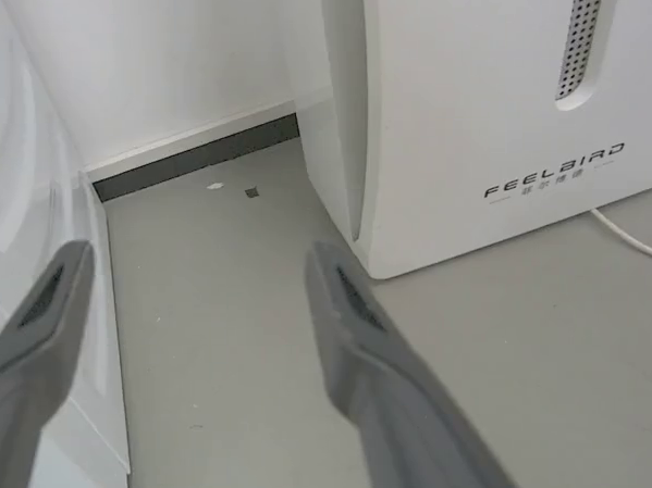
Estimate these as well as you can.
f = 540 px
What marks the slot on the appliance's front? Small dark perforations
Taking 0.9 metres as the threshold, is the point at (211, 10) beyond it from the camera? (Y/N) N.
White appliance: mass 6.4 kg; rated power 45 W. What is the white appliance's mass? The white appliance has a mass of 6.4 kg.
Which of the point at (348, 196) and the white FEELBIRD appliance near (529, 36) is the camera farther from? The farther one is the point at (348, 196).
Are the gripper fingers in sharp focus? No, the gripper fingers look somewhat soft and blurry.
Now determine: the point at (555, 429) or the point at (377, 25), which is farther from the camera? My answer is the point at (555, 429).
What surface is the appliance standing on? A plain grey floor
